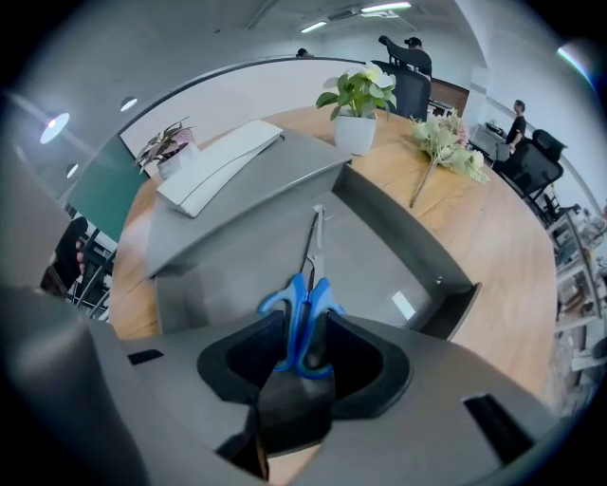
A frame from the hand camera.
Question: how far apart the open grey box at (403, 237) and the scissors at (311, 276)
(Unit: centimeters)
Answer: 9.2 centimeters.

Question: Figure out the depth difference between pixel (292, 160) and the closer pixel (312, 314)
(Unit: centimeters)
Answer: 3.0 centimeters.

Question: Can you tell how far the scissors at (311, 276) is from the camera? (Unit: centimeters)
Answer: 11.9 centimeters.

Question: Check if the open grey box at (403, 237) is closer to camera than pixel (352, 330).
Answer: No.

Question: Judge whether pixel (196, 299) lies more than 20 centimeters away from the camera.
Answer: No.

